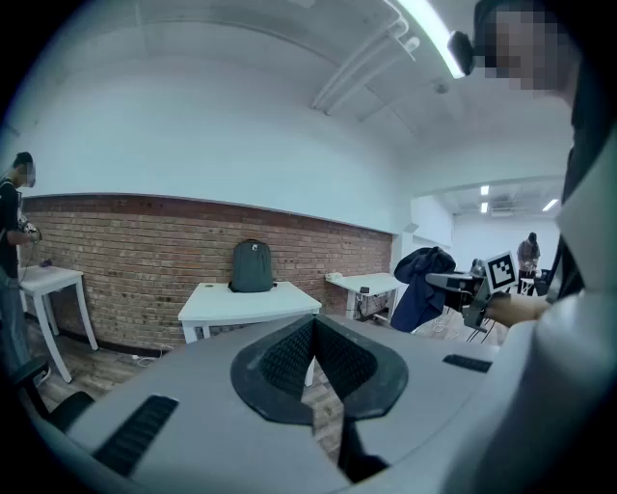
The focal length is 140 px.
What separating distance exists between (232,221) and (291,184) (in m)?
0.599

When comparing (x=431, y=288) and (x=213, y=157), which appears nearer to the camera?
(x=431, y=288)

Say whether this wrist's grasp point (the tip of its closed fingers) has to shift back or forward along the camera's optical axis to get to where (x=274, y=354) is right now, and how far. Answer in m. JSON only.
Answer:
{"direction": "back", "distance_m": 0.045}

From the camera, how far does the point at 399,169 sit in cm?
217.6

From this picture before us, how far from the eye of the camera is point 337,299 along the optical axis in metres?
1.715

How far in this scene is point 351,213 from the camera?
1.590 metres

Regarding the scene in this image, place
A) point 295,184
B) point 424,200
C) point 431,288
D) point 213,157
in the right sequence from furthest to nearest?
point 424,200, point 295,184, point 213,157, point 431,288

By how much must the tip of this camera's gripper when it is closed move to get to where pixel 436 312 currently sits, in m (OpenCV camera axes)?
(0.275, 0.097, 0.137)

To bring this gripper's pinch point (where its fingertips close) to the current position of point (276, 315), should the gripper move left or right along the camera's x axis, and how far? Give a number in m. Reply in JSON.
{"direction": "left", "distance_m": 0.192}

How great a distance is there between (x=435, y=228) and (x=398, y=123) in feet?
8.355

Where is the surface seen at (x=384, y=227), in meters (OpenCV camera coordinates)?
(1.054, -0.256, 1.925)

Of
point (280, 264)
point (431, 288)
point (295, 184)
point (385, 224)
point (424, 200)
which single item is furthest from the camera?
point (424, 200)

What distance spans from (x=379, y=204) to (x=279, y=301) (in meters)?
1.766

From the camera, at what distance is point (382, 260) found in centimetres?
215.7

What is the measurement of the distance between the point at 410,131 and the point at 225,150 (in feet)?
8.800

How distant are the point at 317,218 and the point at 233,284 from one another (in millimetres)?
1017

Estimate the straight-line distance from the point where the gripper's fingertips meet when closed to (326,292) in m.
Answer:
1.603

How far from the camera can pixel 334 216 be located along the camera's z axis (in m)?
1.468

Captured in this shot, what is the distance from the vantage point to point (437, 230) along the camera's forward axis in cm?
293.5

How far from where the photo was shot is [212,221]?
105.2 cm

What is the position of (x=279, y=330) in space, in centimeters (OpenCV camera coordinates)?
(-1.9, 5.3, 8.2)

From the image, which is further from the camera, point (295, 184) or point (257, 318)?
point (295, 184)

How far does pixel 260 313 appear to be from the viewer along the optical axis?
703 mm

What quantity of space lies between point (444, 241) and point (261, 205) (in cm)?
476.6

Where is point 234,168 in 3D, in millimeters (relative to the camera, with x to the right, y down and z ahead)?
(-583, -598, 980)

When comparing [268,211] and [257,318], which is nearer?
[257,318]

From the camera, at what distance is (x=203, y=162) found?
33.81 inches
